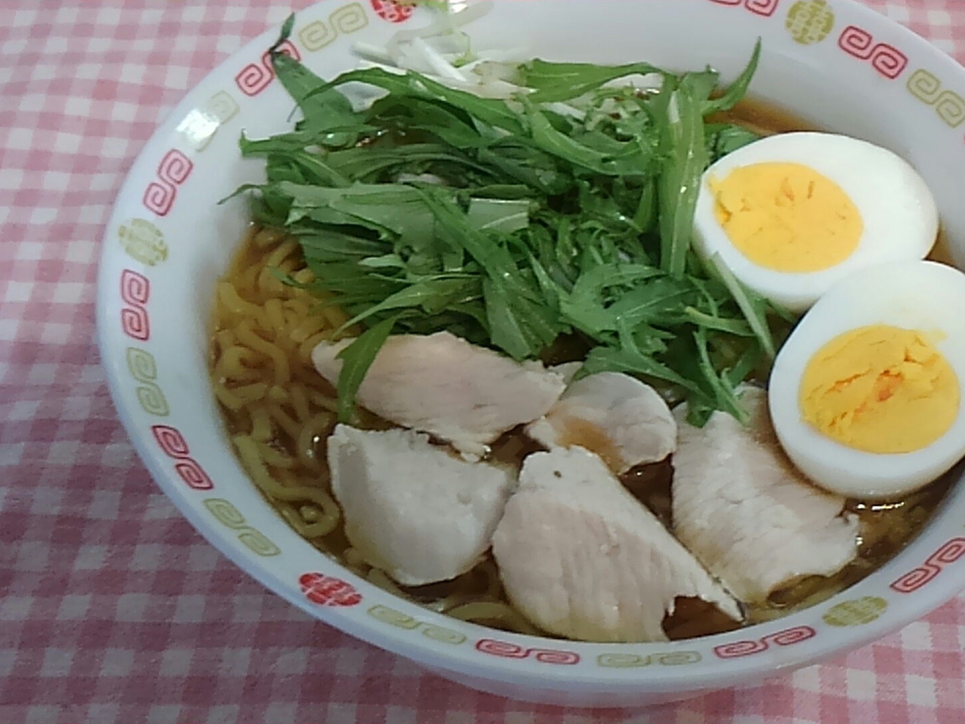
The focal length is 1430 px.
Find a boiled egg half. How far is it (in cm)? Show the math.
Location: (812, 213)
Endpoints: (693, 220), (935, 205)
Size in pixels = √((935 - 693)² + (220 - 205)²) = 242 px
Physical size ≈ 5.4 cm
Depth = focal length × physical size / size in pixels = 1430 × 5.4 / 242 = 31.9 cm
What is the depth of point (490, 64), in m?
0.341
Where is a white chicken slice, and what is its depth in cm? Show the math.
Location: (592, 554)
Endpoints: (510, 497), (738, 619)
Size in pixels = √((738 - 510)² + (619 - 497)²) = 259 px
Physical size ≈ 4.9 cm
Depth = focal length × physical size / size in pixels = 1430 × 4.9 / 259 = 27.1 cm
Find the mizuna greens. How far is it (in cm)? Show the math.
Location: (520, 218)
Endpoints: (242, 152), (786, 314)
Size in pixels = √((786 - 242)² + (314 - 152)²) = 568 px
Physical size ≈ 12.4 cm
Depth = focal length × physical size / size in pixels = 1430 × 12.4 / 568 = 31.2 cm
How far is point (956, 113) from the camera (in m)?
0.312
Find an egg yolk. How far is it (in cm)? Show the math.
Location: (880, 391)
Endpoints: (799, 384), (959, 397)
Size in pixels = √((959 - 799)² + (397 - 384)²) = 161 px
Physical size ≈ 3.2 cm
Depth = focal length × physical size / size in pixels = 1430 × 3.2 / 161 = 28.4 cm
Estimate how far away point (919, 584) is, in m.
0.249
